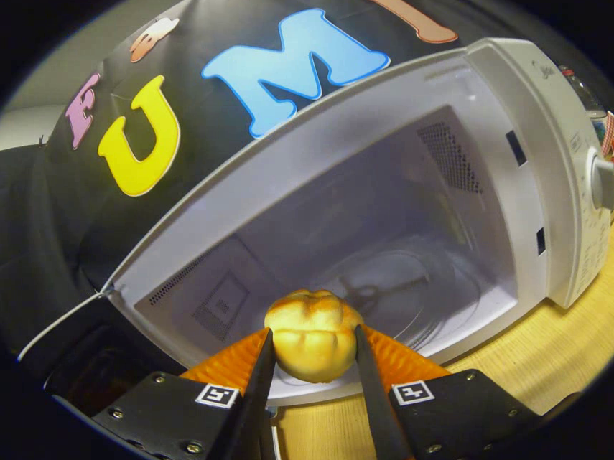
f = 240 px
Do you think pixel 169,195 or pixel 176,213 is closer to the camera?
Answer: pixel 176,213
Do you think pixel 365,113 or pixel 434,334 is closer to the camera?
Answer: pixel 365,113
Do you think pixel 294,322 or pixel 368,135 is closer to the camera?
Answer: pixel 368,135
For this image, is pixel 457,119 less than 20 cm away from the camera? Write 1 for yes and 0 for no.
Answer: 1
